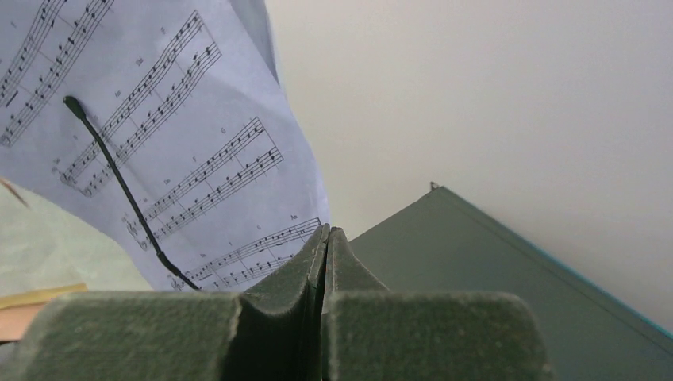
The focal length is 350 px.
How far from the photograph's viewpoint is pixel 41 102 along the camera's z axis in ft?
0.656

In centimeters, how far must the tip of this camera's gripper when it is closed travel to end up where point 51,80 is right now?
18.4

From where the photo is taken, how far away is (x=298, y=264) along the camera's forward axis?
9.6 centimetres

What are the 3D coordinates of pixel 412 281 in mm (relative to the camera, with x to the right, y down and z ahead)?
(89, 118, 438)

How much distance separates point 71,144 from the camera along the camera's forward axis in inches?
8.38

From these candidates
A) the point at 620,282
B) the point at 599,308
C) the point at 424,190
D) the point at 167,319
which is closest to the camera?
the point at 167,319

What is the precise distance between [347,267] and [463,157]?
0.472 metres

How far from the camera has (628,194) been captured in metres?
0.384

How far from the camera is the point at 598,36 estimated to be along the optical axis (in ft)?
1.097

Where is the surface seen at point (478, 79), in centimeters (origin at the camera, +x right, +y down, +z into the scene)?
(17.6, -14.1, 44.4)

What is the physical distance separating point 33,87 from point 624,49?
472 millimetres

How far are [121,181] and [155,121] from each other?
0.181 feet

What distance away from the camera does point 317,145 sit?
0.794 meters

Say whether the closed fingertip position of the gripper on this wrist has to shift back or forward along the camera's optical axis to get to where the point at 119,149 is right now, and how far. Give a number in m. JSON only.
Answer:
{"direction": "forward", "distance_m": 0.057}

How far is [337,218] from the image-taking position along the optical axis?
0.918 m

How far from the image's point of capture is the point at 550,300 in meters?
0.386

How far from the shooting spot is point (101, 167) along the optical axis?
8.52 inches

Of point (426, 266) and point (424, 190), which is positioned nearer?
point (426, 266)

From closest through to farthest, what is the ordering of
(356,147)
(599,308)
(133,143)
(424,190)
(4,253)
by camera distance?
(133,143) < (4,253) < (599,308) < (424,190) < (356,147)

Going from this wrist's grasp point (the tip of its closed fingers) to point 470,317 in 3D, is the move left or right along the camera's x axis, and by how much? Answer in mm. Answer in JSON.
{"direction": "right", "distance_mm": 18}

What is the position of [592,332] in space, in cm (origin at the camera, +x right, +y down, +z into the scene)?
(25.9, 14.9, 35.3)

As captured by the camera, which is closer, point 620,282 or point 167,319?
point 167,319

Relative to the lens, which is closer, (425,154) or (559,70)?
(559,70)

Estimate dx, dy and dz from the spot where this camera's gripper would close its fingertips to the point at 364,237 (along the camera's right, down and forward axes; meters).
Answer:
(0.038, 0.053, 0.359)

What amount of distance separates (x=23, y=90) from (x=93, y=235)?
115 millimetres

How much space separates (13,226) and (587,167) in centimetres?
56.0

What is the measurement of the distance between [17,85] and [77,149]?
44mm
